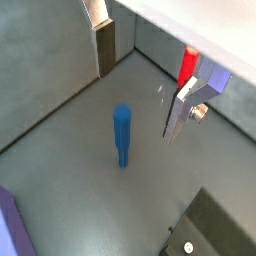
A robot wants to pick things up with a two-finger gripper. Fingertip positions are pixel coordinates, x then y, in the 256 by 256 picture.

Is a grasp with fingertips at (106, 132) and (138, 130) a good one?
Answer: Yes

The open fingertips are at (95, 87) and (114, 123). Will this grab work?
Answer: No

